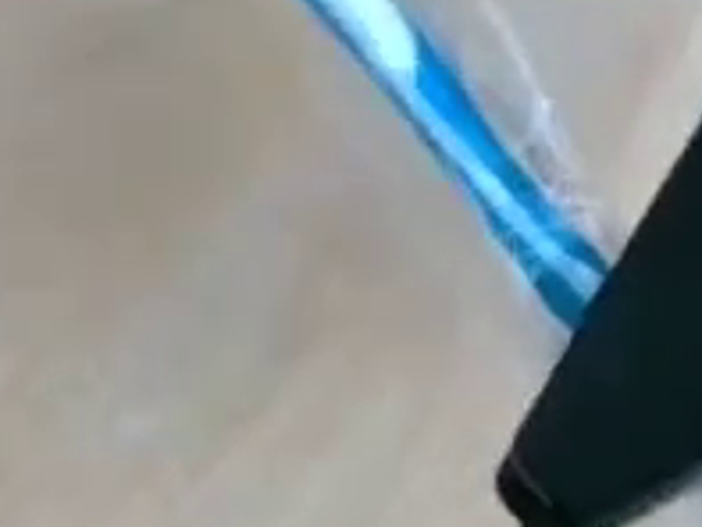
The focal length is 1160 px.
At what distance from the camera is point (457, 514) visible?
232 mm

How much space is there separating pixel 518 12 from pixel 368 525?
0.107 metres

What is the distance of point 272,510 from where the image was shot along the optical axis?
206 millimetres

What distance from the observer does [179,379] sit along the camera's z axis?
0.640ft

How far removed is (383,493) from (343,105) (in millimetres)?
72

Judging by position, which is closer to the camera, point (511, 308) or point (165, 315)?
point (165, 315)

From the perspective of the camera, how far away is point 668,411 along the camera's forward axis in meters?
0.106

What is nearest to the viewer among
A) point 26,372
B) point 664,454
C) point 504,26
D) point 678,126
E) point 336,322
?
point 664,454

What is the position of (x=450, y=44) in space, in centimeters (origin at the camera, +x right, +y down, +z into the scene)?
(2.0, -4.2, 22.6)

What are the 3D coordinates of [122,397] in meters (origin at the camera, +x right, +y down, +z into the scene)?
(-0.034, 0.021, 0.189)

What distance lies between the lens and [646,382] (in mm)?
107

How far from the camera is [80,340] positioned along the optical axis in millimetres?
185

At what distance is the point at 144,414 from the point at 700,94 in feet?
0.520

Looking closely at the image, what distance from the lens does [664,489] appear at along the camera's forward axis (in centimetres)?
10.6

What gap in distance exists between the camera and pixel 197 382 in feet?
0.646

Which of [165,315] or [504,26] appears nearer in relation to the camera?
[165,315]

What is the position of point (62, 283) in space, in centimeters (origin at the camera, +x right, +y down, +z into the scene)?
(-4.1, 0.3, 18.3)

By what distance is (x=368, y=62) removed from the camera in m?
0.215

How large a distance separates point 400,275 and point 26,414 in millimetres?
72

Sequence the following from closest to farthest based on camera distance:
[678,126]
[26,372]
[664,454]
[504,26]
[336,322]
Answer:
[664,454], [26,372], [336,322], [504,26], [678,126]

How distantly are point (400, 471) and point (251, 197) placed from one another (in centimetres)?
6.0

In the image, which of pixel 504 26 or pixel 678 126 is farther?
pixel 678 126
